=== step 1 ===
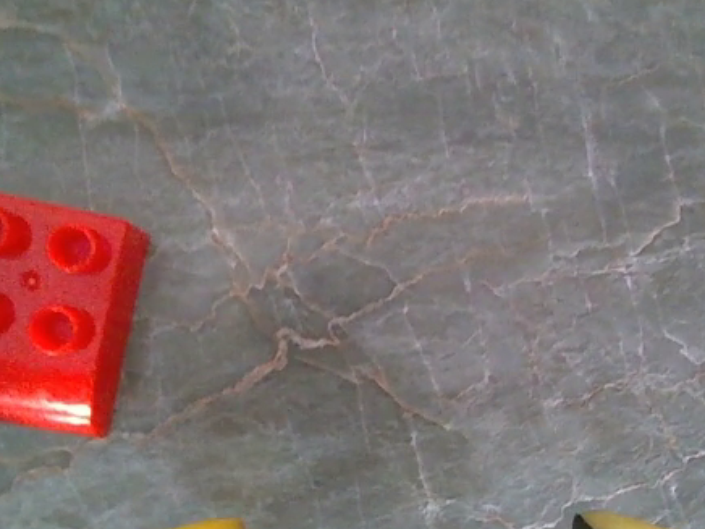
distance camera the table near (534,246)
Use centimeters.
roughly 15.7 cm

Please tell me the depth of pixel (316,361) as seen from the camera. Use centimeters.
roughly 15.0 cm

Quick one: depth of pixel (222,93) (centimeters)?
roughly 15.4 cm

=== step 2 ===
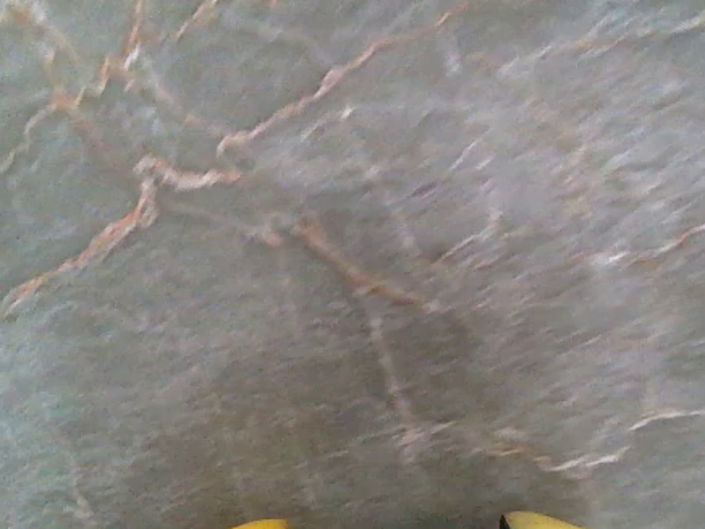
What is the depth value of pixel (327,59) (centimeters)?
roughly 9.2 cm

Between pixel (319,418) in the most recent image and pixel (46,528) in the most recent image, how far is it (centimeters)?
roughly 4.5 cm

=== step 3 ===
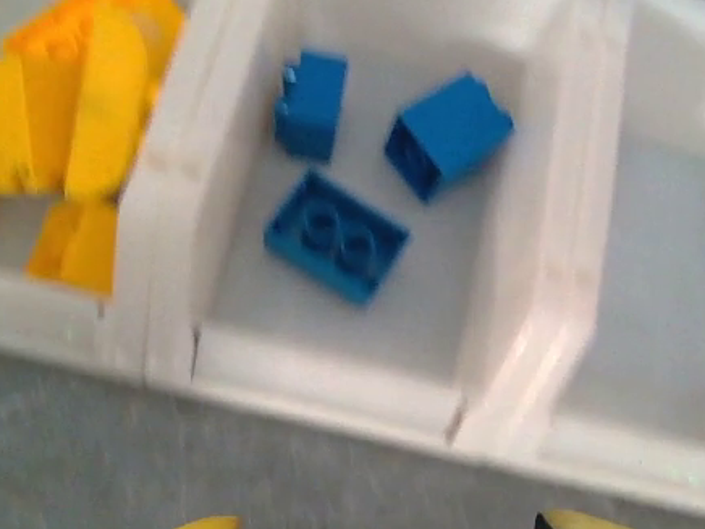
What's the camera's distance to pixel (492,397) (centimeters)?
roughly 20.3 cm

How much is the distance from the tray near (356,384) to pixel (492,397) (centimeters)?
roughly 4.5 cm

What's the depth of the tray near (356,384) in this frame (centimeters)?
roughly 20.9 cm

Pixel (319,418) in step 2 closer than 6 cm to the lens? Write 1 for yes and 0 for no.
0

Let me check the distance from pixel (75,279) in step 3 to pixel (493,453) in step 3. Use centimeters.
roughly 15.4 cm

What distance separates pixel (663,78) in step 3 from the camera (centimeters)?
roughly 26.1 cm

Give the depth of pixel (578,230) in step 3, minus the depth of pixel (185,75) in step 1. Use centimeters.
4.3 cm

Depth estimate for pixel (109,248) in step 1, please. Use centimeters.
roughly 13.0 cm

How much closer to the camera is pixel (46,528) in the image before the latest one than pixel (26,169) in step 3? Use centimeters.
12.5 cm

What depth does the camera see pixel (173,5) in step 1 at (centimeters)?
roughly 15.5 cm

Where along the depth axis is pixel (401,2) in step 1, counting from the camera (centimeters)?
roughly 15.9 cm

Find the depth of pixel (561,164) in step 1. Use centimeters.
roughly 15.9 cm

